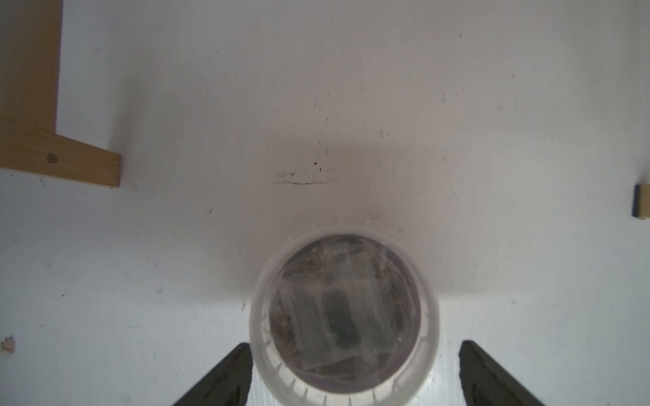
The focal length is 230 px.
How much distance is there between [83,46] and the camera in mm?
134

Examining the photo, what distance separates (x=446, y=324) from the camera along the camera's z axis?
0.463 ft

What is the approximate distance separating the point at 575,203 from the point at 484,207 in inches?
2.25

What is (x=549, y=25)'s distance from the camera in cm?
14.4

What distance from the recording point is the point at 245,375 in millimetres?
87

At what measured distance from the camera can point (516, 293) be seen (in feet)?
0.462

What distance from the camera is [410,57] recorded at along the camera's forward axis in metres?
0.141

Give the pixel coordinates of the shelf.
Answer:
[60,158]

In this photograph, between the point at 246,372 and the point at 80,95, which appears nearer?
the point at 246,372

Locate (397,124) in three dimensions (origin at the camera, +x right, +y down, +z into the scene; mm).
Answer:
(33, -54, 140)

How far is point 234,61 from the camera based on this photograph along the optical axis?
138 mm

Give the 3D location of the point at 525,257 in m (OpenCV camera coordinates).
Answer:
(0.112, 0.023, 0.141)

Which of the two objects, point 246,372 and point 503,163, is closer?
point 246,372

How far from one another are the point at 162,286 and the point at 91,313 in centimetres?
4.3

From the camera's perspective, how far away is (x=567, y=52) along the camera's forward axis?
144 mm

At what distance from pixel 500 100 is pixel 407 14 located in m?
0.077

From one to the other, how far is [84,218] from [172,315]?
74 millimetres
